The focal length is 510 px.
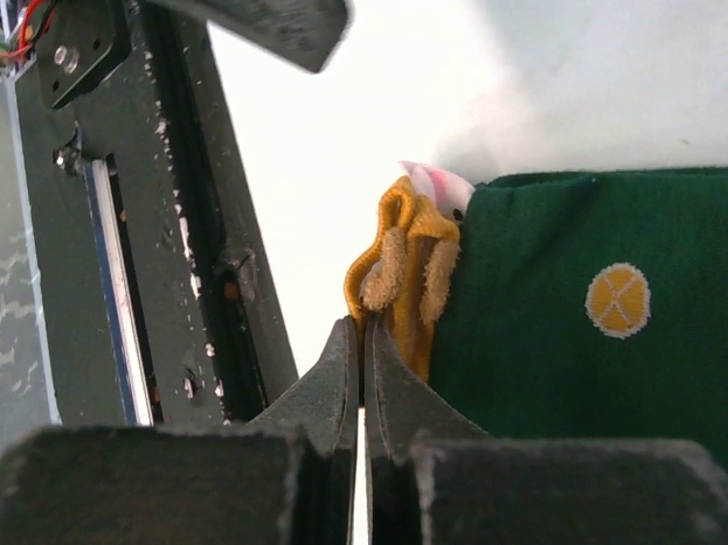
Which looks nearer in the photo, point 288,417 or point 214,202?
point 288,417

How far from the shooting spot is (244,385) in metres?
0.22

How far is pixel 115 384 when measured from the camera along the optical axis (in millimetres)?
247

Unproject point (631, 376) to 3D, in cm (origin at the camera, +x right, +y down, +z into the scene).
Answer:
(6.9, 2.7, 12.8)

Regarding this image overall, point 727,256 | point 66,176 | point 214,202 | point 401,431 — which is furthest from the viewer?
point 66,176

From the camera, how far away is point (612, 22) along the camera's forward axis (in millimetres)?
147

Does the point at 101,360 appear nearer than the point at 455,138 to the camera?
No

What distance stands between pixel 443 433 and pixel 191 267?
0.18 metres

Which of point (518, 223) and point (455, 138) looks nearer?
point (518, 223)

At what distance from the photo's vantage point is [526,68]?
15.9 centimetres

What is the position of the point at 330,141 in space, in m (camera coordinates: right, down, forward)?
(-0.013, -0.051, 0.196)

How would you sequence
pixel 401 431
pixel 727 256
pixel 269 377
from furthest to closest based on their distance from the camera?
pixel 269 377 → pixel 727 256 → pixel 401 431

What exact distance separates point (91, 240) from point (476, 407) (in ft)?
0.72

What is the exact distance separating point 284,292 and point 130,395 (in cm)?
10.4

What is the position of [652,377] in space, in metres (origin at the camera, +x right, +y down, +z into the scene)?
(0.073, 0.027, 0.125)

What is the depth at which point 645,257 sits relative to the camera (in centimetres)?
12.8

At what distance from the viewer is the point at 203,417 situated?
0.714 feet

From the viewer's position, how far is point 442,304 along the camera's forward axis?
0.483 ft

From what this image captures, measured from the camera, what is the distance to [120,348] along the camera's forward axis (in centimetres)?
24.8

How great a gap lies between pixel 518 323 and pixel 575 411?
0.03 meters

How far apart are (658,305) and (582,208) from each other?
31mm

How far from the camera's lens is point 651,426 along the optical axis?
12.5 cm

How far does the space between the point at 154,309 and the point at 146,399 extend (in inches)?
1.68
